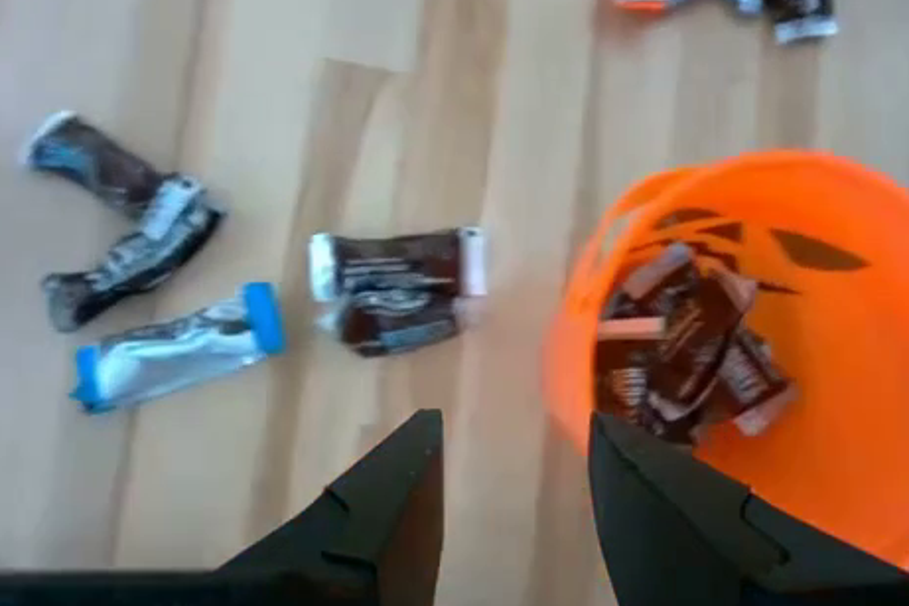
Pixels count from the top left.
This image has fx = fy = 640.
<question>Seen from the reverse side of a transparent slide of this photo, which side of the dark brown candy bar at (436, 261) is the orange cup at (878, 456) on: right or left?</question>
<answer>left</answer>
<question>After a horizontal flip of the picture, would the dark brown candy bar sit further to the right or left than the orange cup?</question>
<answer>right</answer>
<question>If a banner gradually covered the image from the top down, which of the dark brown candy bar or the orange cup would be hidden first?</question>
<answer>the dark brown candy bar</answer>
